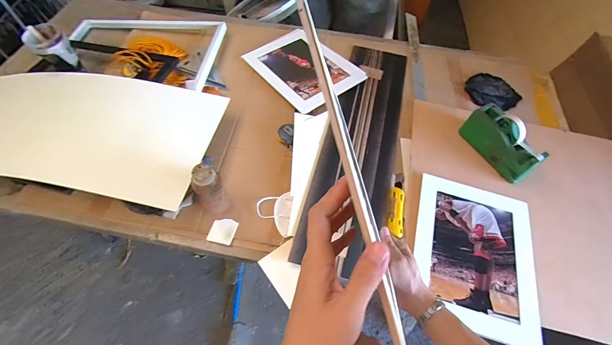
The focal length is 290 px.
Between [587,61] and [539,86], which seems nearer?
[539,86]

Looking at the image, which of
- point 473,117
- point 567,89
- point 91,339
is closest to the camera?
point 473,117

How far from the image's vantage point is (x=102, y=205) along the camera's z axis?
0.71 m

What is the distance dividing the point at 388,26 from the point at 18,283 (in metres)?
2.29

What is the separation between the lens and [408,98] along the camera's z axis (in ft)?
3.12

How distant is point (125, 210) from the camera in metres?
0.70

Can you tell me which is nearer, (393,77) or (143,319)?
(393,77)

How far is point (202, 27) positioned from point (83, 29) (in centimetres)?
44.0

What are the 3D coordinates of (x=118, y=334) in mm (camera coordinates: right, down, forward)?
(-776, 672, 1218)

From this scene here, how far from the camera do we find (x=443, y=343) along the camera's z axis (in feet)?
1.33

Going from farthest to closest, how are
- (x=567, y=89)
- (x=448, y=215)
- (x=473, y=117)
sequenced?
(x=567, y=89)
(x=473, y=117)
(x=448, y=215)

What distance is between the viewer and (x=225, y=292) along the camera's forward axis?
4.314 ft

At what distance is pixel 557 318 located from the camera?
0.61 metres

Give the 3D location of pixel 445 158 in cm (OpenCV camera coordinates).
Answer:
(38.6, -3.9, 81.3)

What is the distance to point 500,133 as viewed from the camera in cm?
75.0

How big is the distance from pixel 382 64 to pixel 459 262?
677 millimetres

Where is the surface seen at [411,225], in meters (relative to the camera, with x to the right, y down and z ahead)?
(0.250, 0.126, 0.697)

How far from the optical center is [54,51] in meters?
0.84

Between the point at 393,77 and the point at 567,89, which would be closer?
the point at 393,77

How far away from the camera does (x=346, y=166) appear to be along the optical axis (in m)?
0.25

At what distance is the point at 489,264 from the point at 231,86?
0.85m

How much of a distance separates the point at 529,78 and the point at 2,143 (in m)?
1.61

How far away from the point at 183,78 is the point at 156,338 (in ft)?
3.43
